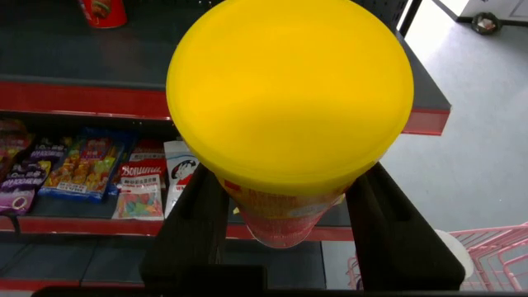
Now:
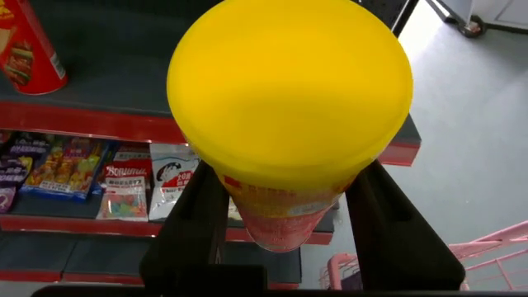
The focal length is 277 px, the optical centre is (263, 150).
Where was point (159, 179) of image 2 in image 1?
[174, 177]
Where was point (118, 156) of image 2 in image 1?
[133, 157]
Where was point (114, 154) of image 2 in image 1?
[129, 155]
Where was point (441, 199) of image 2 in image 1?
[470, 198]
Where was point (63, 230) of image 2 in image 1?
[79, 232]
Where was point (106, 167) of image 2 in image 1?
[122, 168]
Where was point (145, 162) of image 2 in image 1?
[160, 161]
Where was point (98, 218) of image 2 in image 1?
[114, 218]
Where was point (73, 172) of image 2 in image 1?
[89, 173]
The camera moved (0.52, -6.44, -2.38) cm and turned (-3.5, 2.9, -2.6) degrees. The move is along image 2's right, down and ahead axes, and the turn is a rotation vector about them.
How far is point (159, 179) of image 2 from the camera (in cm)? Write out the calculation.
Same point in image 1: (174, 177)
Lens distortion: small
With the camera's turn undone = (174, 177) rotated by (3.5, -2.9, 2.6) degrees = (158, 156)
Disparity in y = 156 − 179 = -23 px
Pixels from centre = 156 − 150 = 6 px
Depth = (focal length × move down − pixels from centre × move ahead) ÷ disparity = (277 × (-6.44) − 6 × (-2.38)) ÷ (-23) = (-1783.88 − (-14.28)) ÷ (-23) = -1769.6 ÷ (-23) = 76.9 cm
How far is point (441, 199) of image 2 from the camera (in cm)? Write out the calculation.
Same point in image 1: (470, 198)
Lens distortion: small
With the camera's turn undone = (470, 198) rotated by (3.5, -2.9, 2.6) degrees = (445, 188)
Disparity in y = 188 − 199 = -11 px
Pixels from centre = 188 − 150 = 38 px
Depth = (focal length × move down − pixels from centre × move ahead) ÷ disparity = (277 × (-6.44) − 38 × (-2.38)) ÷ (-11) = (-1783.88 − (-90.44)) ÷ (-11) = -1693.44 ÷ (-11) = 153.9 cm
